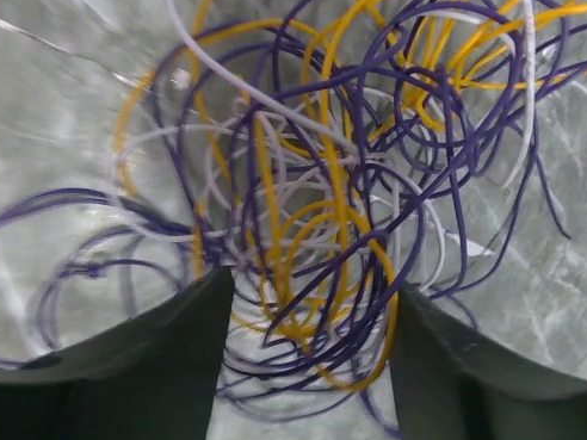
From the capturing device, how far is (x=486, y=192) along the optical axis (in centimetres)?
19.7

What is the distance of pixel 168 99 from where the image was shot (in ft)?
0.552

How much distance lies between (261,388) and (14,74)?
0.519 ft

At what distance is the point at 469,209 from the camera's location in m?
0.199

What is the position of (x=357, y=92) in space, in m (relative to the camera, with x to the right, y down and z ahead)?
(0.021, -0.041, 0.150)

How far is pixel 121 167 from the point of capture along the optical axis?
6.85 inches

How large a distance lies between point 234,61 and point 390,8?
5.9cm

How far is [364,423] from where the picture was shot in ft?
0.764

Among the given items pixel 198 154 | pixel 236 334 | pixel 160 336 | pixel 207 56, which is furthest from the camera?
pixel 236 334

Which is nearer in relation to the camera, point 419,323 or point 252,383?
point 419,323

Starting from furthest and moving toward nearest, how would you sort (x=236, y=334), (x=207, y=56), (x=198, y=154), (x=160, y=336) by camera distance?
(x=236, y=334) → (x=198, y=154) → (x=207, y=56) → (x=160, y=336)

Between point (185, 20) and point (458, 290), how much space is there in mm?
160

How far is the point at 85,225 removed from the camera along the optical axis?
180mm

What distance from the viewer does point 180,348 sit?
10.2cm

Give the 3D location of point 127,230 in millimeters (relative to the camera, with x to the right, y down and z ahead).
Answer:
(-63, 4, 182)

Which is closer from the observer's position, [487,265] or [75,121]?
[75,121]

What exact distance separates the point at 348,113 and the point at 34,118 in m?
0.109

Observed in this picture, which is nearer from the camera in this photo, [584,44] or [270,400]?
[584,44]

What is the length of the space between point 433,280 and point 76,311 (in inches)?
5.97

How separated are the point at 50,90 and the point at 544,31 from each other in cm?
18.3

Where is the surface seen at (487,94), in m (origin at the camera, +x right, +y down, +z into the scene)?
(0.078, -0.050, 0.183)

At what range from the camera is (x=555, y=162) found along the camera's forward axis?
0.647 ft

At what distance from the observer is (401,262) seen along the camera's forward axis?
0.664ft
